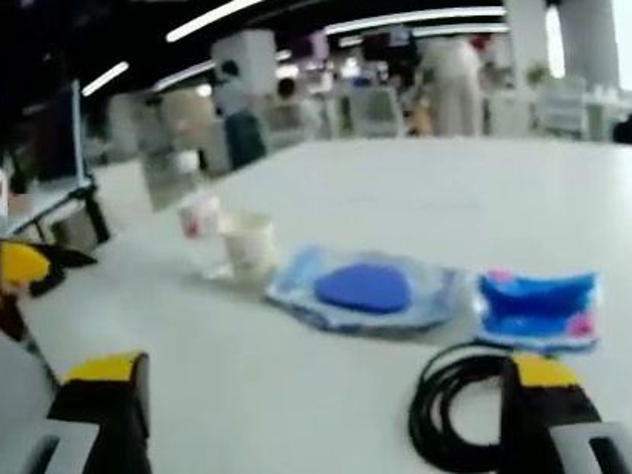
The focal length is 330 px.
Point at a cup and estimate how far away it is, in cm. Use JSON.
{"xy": [248, 231], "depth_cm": 37.9}
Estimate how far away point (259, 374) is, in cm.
26.8
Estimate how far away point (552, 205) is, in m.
0.47
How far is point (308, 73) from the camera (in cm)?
343.4
